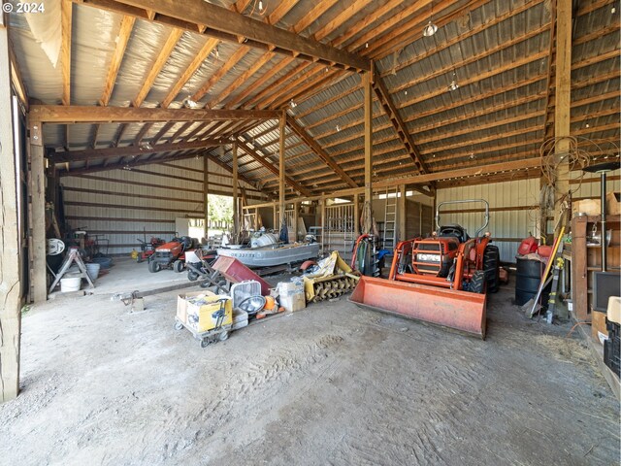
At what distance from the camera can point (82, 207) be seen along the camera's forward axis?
10.6m

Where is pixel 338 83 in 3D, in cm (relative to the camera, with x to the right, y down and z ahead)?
(81, -439, 766)

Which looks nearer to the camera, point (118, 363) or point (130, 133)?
point (118, 363)

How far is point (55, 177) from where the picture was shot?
8094 millimetres

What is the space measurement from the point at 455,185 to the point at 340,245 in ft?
18.7

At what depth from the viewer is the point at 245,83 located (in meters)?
6.31

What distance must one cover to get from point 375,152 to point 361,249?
5754 mm

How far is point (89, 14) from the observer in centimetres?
336

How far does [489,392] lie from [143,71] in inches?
262

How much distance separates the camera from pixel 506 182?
32.7 feet

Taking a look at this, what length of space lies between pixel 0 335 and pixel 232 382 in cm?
175

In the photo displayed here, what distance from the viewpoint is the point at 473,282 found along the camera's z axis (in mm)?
3738

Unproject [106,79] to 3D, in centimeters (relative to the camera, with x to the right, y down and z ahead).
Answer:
(-362, -273, 462)

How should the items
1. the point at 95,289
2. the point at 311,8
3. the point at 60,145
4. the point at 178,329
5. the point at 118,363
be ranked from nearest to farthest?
the point at 118,363, the point at 178,329, the point at 311,8, the point at 95,289, the point at 60,145

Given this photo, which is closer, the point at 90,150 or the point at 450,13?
the point at 450,13

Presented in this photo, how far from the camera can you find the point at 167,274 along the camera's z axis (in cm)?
729

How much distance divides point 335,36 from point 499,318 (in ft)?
19.1

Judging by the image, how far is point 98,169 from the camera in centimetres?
1072

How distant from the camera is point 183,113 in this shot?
6203 mm

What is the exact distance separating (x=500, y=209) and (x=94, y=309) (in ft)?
41.0

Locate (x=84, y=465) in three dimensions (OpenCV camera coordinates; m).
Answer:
(-1.23, 1.27, 1.42)

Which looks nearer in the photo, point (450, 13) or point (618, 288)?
point (618, 288)

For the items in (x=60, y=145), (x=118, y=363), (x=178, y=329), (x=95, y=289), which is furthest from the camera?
(x=60, y=145)
